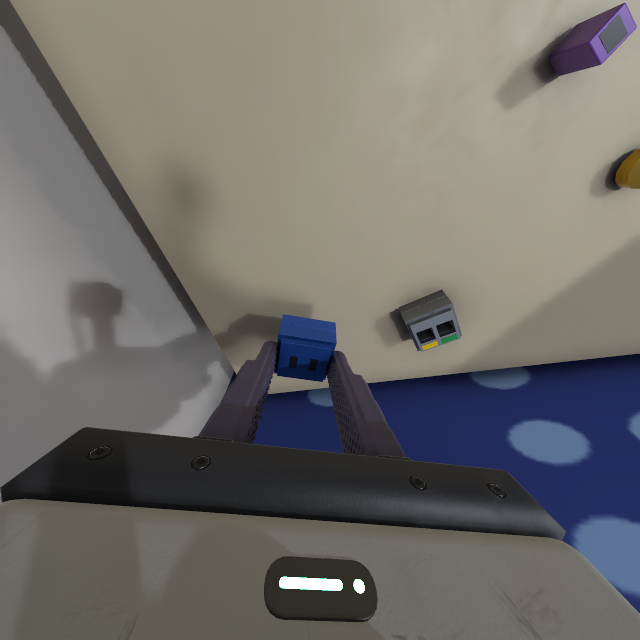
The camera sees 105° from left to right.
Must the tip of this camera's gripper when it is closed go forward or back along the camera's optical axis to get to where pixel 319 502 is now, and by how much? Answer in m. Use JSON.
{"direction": "back", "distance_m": 0.148}

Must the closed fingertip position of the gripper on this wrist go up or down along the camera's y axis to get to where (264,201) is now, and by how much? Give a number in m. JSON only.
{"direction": "up", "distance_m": 0.130}

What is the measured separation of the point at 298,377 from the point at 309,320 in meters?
0.049

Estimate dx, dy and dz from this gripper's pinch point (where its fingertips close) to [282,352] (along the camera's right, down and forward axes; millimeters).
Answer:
(-14, -8, -20)

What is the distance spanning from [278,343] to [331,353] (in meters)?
0.042

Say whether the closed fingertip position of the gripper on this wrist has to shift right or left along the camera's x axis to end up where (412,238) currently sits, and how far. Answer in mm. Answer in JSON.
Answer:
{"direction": "right", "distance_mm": 95}

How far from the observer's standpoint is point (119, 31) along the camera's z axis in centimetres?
14.3

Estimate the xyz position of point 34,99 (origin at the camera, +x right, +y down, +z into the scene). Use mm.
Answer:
(-219, -169, 186)

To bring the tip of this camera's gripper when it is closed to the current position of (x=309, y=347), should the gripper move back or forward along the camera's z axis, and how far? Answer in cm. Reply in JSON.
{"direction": "back", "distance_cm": 2.3}

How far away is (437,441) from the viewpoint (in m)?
0.265

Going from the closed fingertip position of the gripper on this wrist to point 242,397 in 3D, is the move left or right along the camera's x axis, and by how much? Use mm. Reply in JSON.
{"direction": "left", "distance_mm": 21}

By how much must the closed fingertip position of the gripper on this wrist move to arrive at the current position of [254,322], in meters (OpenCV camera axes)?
(-0.059, -0.031, 0.066)

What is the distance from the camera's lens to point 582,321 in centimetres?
26.1

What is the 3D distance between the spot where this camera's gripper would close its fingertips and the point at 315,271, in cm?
8.5

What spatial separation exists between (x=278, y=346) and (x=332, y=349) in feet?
0.139

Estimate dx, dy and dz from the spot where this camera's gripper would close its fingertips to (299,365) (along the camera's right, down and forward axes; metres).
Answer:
(-0.002, 0.003, -0.011)

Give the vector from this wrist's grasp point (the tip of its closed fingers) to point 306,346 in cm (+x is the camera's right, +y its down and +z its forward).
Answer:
(0.4, -1.3, -2.4)

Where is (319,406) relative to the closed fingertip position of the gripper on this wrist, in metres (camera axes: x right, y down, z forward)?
(0.014, 0.084, 0.124)

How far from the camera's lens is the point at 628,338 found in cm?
27.3

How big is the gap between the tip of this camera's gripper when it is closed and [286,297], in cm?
7.6
